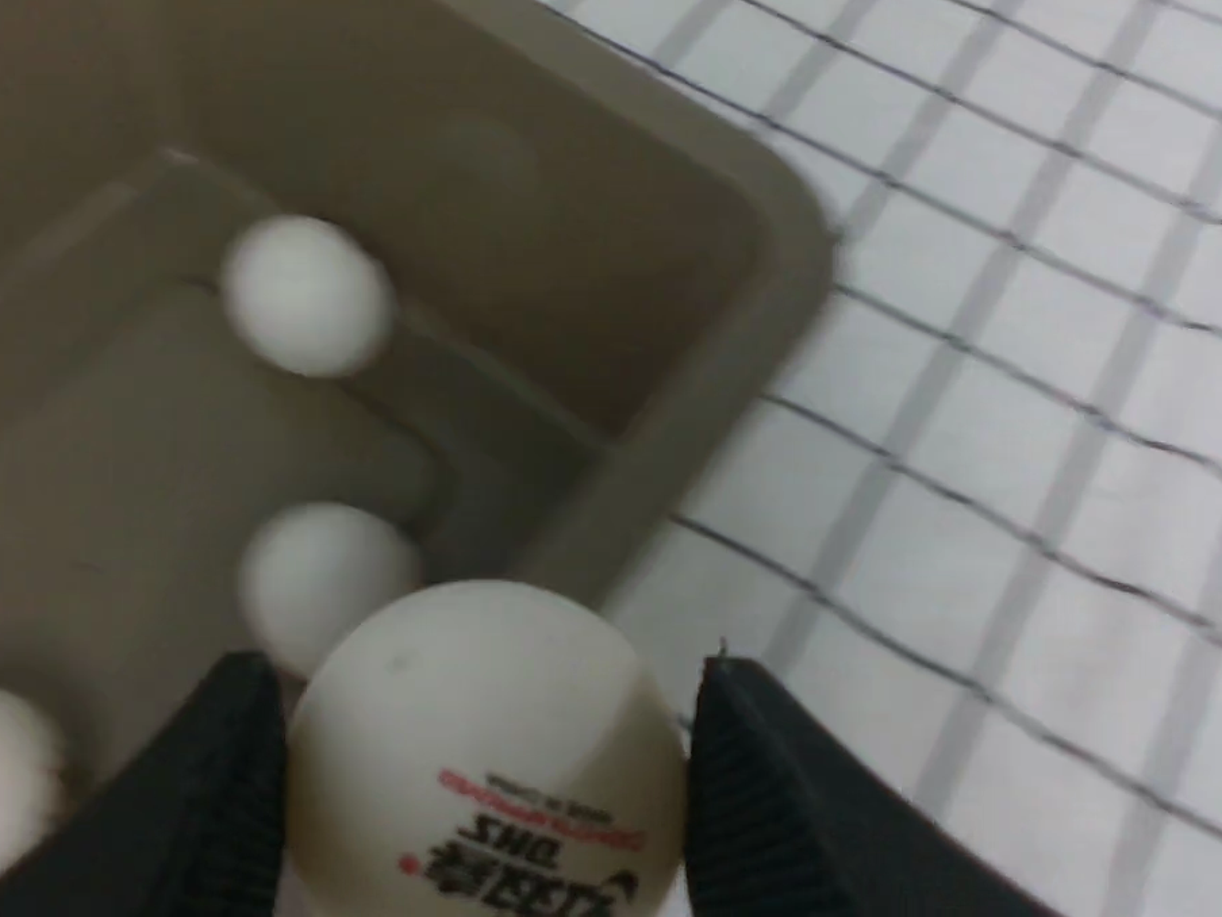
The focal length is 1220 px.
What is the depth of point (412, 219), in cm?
32.5
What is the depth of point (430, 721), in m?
0.107
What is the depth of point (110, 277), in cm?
34.4
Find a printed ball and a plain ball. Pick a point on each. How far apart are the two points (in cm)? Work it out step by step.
Printed ball: pixel (485, 743), depth ≈ 10.5 cm
Plain ball: pixel (304, 283), depth ≈ 31.4 cm
Difference in the image plane ≈ 8.0 cm
Depth difference = 31.4 - 10.5 = 20.9 cm
Straight-line distance = sqrt(difference in the image plane^2 + depth difference^2) = sqrt(8.0^2 + 20.9^2) = 22.4 cm
